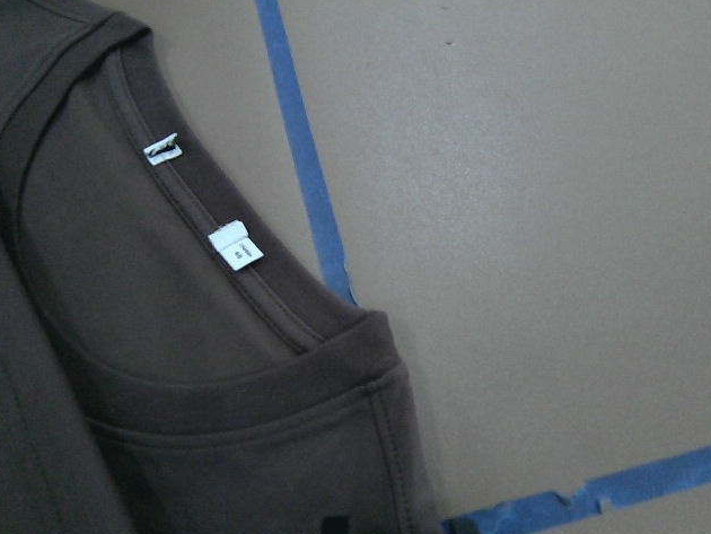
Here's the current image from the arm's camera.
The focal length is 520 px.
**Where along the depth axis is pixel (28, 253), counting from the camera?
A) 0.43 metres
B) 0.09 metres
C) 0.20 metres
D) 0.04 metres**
C

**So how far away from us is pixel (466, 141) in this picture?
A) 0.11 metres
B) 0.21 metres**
B

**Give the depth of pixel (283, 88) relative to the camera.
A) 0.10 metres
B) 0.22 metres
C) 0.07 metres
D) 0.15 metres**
B

